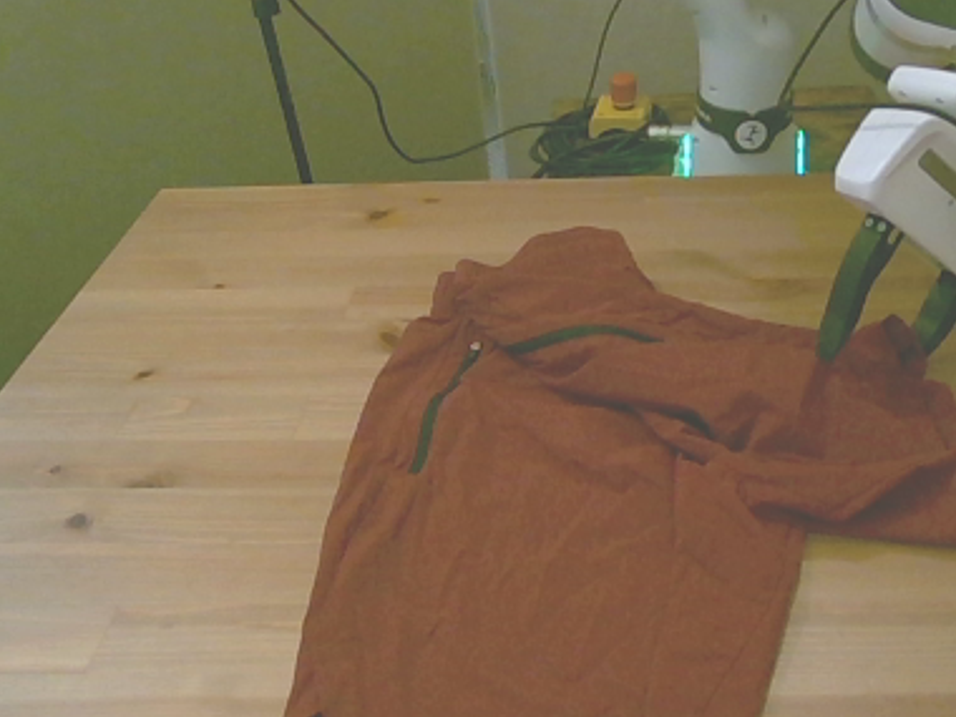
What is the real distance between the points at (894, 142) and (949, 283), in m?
0.15
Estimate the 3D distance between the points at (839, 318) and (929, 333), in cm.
9.3
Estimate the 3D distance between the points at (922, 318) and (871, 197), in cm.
13.7
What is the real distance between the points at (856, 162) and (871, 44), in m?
0.16
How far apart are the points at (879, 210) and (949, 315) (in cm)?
11.6
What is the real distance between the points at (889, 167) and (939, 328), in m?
0.15
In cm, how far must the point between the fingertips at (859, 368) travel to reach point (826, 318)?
5.3
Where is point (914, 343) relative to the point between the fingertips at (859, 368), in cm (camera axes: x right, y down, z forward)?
4.6, -1.6, 2.2
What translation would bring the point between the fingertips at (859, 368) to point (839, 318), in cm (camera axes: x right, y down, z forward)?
-2.2, -3.8, -3.3
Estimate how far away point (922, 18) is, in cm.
66.5
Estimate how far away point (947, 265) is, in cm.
72.2
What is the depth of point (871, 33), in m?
0.74
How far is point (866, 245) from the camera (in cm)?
65.2
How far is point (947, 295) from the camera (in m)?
0.71
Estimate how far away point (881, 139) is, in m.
0.63
